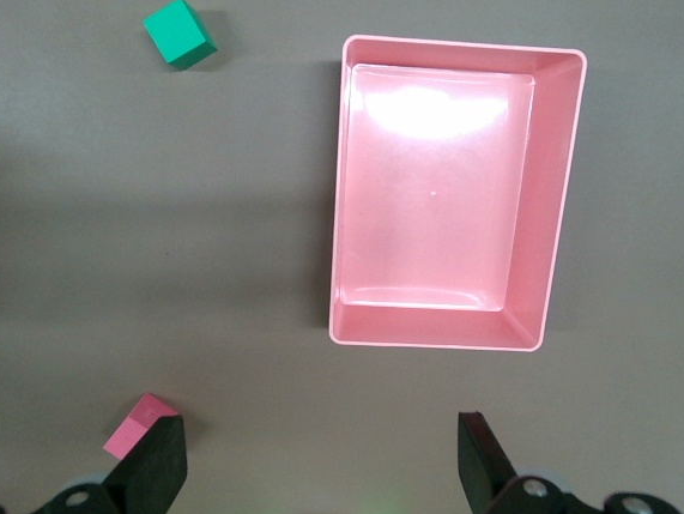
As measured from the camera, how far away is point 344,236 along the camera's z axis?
59.4cm

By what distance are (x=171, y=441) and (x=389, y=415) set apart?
0.556 m

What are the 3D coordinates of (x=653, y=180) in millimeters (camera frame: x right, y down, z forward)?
(393, -97, 570)

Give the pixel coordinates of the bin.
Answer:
(560,201)

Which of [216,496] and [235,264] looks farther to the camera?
[216,496]

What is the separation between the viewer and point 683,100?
1.789 ft

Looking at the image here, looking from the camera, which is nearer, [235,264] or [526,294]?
[526,294]

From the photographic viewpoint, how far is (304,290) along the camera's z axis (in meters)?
0.610

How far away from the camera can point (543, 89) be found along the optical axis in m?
0.526

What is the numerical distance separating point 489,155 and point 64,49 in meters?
0.517

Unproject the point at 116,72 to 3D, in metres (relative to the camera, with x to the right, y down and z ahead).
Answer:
(-0.263, -0.216, 0.541)

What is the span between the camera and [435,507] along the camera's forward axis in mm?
696

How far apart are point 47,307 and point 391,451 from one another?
0.511 meters

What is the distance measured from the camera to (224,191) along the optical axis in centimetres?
57.6

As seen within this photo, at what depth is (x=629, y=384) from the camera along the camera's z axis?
64.3 centimetres

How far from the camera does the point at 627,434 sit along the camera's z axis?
2.178ft

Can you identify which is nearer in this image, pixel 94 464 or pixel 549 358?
pixel 549 358

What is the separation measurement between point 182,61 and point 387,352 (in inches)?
17.21
